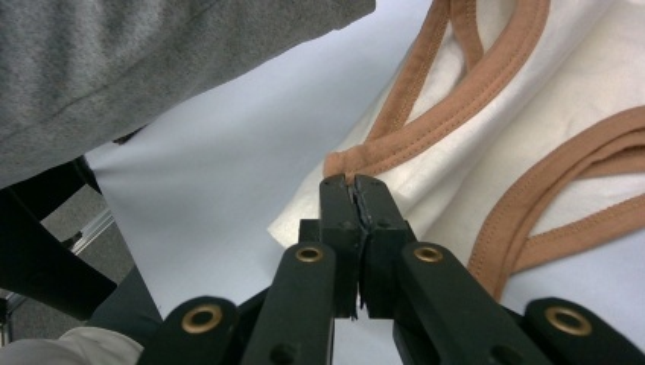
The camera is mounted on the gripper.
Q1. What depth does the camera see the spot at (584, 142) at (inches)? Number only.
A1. 5.7

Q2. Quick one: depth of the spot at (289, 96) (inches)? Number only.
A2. 9.5

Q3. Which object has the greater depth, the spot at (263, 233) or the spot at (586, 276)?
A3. spot at (263, 233)

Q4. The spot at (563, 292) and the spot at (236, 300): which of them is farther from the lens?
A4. spot at (236, 300)

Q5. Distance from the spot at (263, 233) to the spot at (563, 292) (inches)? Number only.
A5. 5.4

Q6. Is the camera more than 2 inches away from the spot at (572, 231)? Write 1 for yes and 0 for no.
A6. 1

